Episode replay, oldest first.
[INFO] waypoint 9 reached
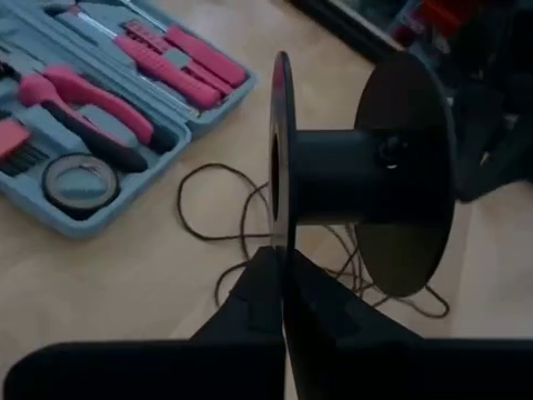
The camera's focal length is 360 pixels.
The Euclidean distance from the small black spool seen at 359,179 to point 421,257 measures 28 mm.
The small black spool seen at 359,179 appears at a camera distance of 106 mm.
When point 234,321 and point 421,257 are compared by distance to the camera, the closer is point 234,321.
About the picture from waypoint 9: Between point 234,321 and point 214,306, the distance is 171 mm.
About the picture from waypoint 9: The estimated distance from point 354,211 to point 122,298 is 155 mm.
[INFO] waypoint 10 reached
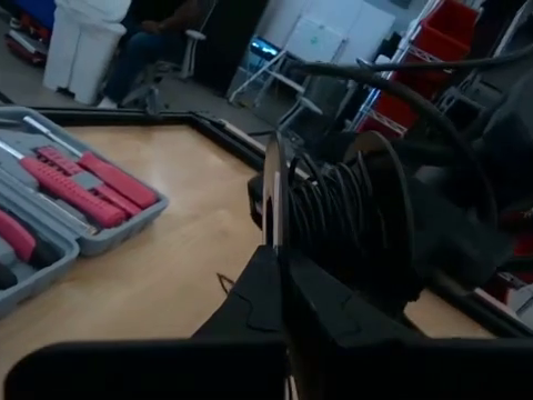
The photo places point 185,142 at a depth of 607 mm.
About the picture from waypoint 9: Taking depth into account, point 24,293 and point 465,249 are 398 mm apart.
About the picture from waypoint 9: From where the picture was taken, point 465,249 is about 390 mm away.
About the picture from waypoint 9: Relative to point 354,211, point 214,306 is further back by 117 mm.
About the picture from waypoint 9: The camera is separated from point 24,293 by 182 mm.
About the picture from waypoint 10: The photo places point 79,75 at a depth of 2450 mm.
